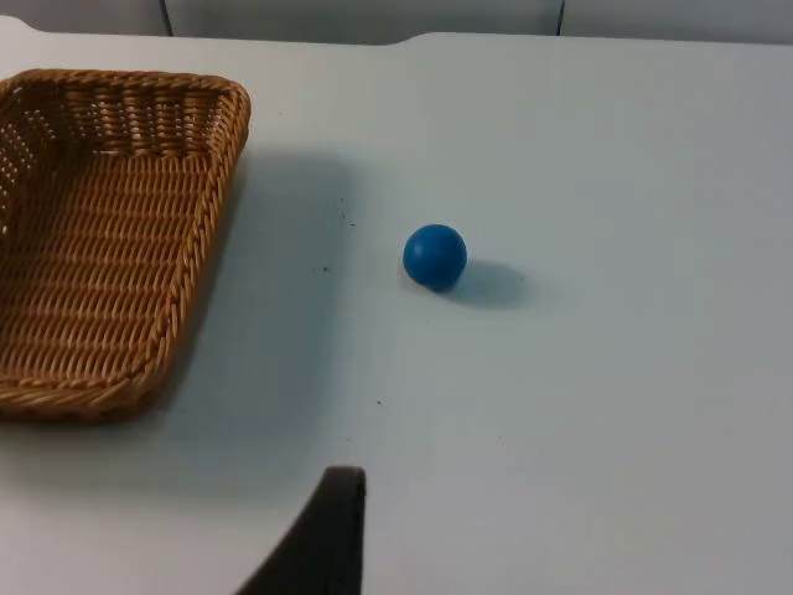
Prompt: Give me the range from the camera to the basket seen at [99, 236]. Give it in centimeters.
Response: Looks like 54.5 cm.

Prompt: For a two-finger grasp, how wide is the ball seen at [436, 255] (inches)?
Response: I'd estimate 1.7 in.

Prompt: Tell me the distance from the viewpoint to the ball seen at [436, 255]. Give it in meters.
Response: It's about 0.497 m away.

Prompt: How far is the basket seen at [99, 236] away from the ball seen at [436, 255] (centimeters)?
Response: The distance is about 24.5 cm.

